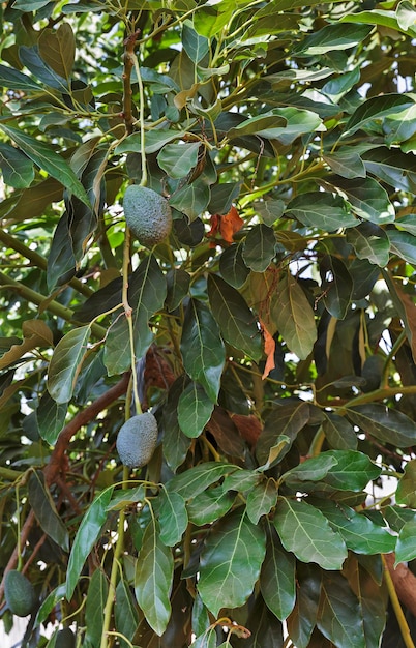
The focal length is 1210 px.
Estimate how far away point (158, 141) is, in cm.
173.5
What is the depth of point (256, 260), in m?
1.85
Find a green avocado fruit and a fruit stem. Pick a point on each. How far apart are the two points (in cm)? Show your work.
Green avocado fruit: pixel (147, 214), depth ≈ 164.2 cm
Fruit stem: pixel (141, 120), depth ≈ 166.4 cm
Gap across the image ≈ 13.2 cm
Depth gap = 166.4 - 164.2 = 2.2 cm
Distance = sqrt(gap across the image^2 + depth gap^2) = sqrt(13.2^2 + 2.2^2) = 13.4 cm
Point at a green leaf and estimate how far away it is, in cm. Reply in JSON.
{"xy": [154, 579], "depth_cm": 177.2}
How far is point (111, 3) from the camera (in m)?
1.82
